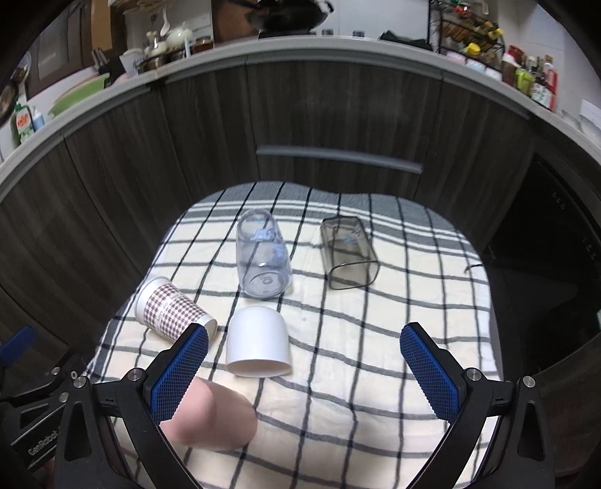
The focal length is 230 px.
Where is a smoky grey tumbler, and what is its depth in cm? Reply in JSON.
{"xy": [349, 252], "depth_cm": 28.4}
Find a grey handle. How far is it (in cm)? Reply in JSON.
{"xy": [338, 158], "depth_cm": 72.2}
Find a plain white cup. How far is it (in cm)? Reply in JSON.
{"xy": [259, 346], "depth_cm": 19.8}
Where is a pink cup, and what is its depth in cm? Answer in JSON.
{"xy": [210, 414], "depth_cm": 12.2}
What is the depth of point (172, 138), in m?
0.758
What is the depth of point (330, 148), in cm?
70.8
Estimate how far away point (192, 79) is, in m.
0.553
